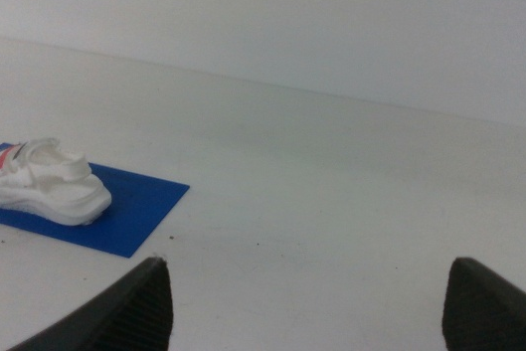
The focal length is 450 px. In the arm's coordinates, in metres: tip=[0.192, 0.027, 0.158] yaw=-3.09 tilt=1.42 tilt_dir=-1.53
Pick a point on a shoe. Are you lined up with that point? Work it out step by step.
Shoe: at (35, 182)
Spot straight below the gripper: below the image
Gap right in the image ~ -0.186 m
Gap up in the image ~ 0.204 m
Image right, in the arm's axes = (cos(yaw), sin(yaw)) = (cos(-3.09), sin(-3.09)) = (-0.999, -0.052)
Image up, in the arm's axes = (-sin(yaw), cos(yaw)) = (0.052, -0.999)
Move = gap right * image right + gap up * image up = -0.186 * (-0.999, -0.052) + 0.204 * (0.052, -0.999) = (0.196, -0.194) m
New position = tip + move = (0.192, 0.027) + (0.196, -0.194) = (0.388, -0.167) m
Length of the move = sqrt(0.196**2 + (-0.194)**2) = 0.276 m
Lined up (within 0.02 m)? 0.276 >= 0.02, so no
